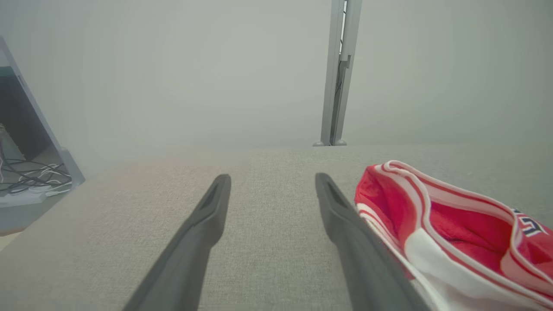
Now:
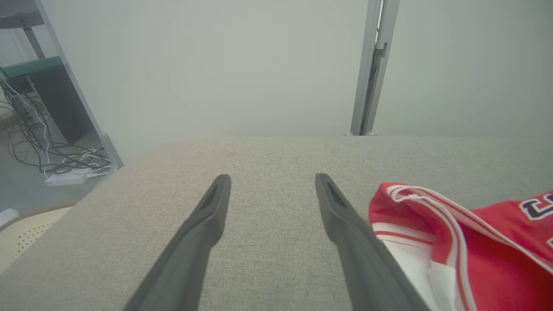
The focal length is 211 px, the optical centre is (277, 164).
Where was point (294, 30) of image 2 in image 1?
[260, 41]
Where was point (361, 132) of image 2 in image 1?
[331, 140]
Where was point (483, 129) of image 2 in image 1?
[443, 135]
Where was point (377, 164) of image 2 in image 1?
[340, 177]
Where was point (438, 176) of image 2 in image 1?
hidden
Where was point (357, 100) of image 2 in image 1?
[325, 110]
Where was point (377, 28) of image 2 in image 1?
[341, 40]
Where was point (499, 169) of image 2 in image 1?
[454, 177]
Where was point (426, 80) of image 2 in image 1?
[388, 89]
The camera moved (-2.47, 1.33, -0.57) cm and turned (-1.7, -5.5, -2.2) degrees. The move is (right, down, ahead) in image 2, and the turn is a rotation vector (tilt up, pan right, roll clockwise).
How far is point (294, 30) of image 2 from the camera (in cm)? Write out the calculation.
Same point in image 1: (260, 41)
Lens distortion: small
Corrected for the turn = (260, 41) rotated by (1.7, 5.5, 2.2) degrees = (285, 33)
Disparity in x = 285 - 294 = -9 px, too small to triangulate
Depth by eye: about 57.5 cm
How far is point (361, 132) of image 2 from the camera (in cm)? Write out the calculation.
Same point in image 1: (331, 140)
Lens distortion: small
Corrected for the turn = (331, 140) rotated by (1.7, 5.5, 2.2) degrees = (354, 135)
Disparity in x = 354 - 361 = -7 px, too small to triangulate
Depth by eye: about 71.7 cm
